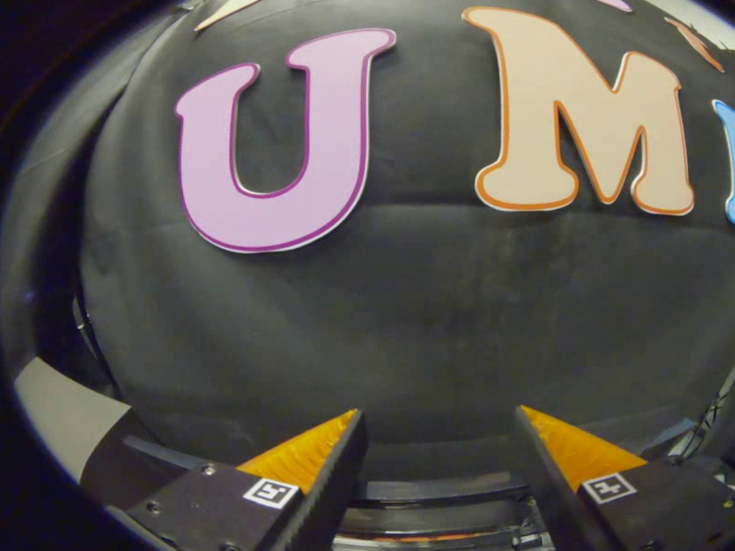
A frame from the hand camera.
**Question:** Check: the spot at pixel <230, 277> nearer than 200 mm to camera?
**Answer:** no

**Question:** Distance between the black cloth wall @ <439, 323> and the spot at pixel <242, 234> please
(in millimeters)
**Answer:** 256

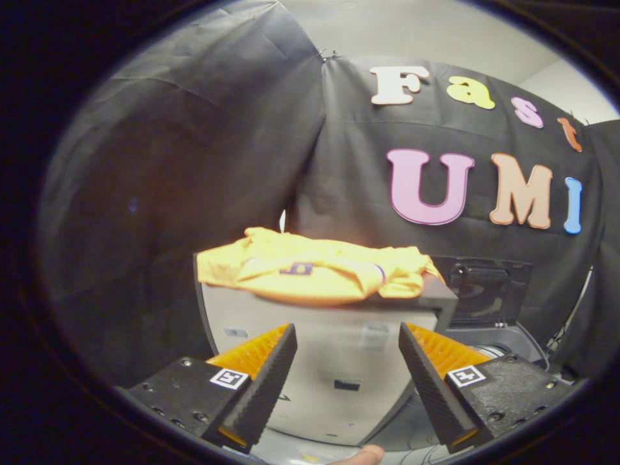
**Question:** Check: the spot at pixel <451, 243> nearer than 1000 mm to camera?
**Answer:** yes

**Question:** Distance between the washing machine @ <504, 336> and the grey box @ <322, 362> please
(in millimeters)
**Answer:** 575

